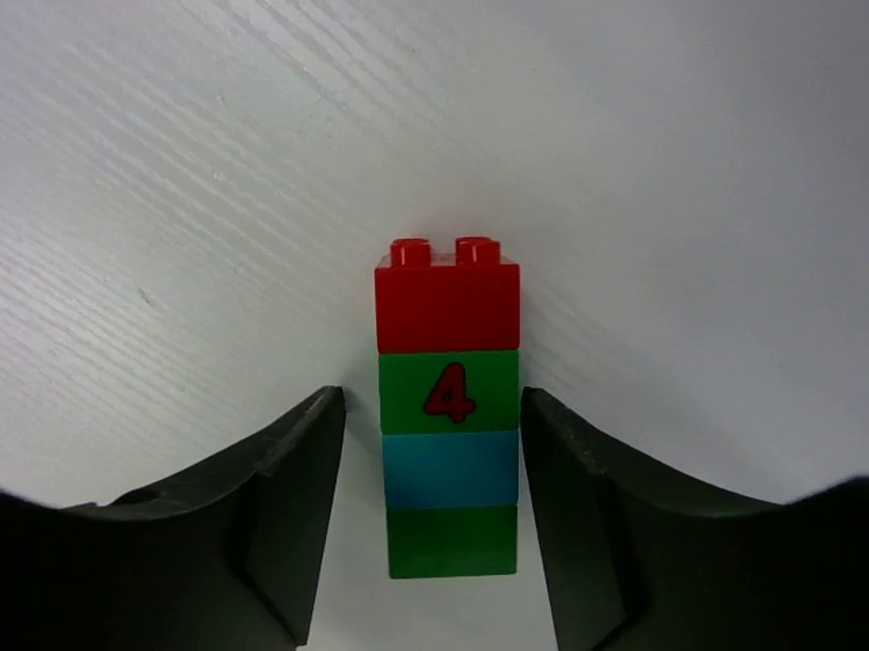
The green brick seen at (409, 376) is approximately 0.7 inches in width.
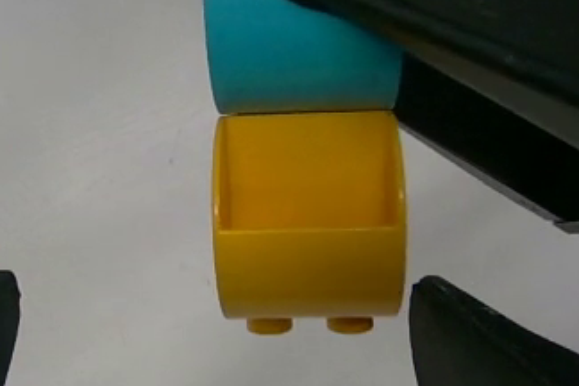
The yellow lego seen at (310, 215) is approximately 1.3 inches in width.
